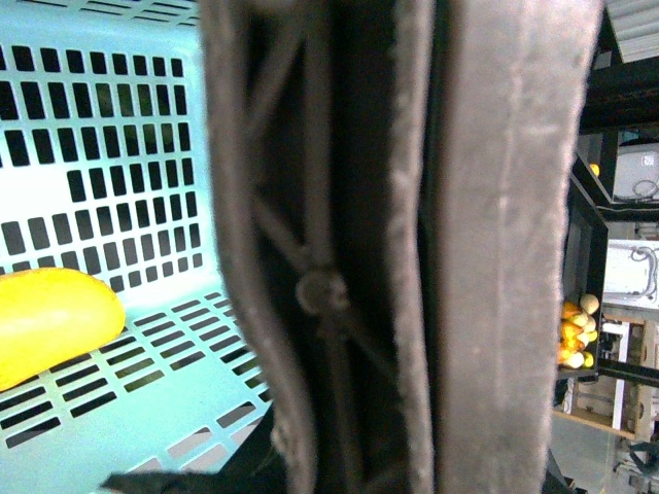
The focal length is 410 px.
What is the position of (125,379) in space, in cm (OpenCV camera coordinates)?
(-12.4, 7.7, 24.9)

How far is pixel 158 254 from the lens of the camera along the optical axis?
316mm

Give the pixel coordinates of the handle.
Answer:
(412, 248)

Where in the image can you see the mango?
[46, 324]

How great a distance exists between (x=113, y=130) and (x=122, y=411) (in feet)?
0.579

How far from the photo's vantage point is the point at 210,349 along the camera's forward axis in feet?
0.928

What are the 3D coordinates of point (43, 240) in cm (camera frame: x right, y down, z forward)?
(-17.7, -0.8, 25.3)

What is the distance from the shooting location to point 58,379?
0.240 meters

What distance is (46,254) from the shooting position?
10.07 inches

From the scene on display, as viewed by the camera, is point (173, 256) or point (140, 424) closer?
point (140, 424)

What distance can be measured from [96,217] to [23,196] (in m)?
0.041

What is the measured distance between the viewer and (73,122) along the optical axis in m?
0.246

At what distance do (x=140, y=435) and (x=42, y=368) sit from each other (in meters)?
0.067

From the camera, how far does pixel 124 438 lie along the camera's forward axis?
0.223m

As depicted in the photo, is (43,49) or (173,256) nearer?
(43,49)

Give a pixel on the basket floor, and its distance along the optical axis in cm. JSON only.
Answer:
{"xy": [135, 382], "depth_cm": 24.6}

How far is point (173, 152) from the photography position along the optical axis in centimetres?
29.9

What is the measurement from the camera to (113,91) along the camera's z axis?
0.256 meters
